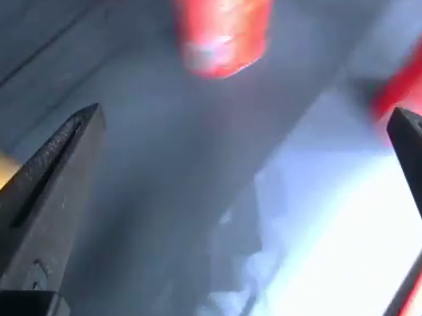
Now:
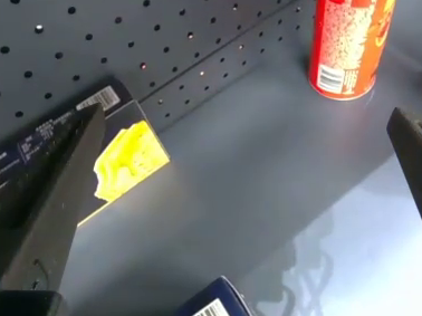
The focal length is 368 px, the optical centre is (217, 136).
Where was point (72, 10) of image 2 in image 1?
out of view
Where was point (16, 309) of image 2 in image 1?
on the gripper
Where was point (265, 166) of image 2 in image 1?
[153, 170]
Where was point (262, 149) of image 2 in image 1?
[147, 148]
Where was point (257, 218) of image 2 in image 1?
[152, 237]
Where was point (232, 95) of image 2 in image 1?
[100, 85]
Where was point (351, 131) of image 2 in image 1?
[245, 109]
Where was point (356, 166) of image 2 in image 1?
[257, 151]
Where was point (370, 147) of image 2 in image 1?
[268, 125]
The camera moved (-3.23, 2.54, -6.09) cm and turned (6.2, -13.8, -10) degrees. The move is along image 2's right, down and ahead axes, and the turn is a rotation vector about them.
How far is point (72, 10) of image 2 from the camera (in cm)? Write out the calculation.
In image 1: out of view, so can't triangulate
Depth ≈ 24.7 cm
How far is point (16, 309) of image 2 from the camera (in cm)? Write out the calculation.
In image 1: it moves with the camera, so can't triangulate
Depth ≈ 6.2 cm
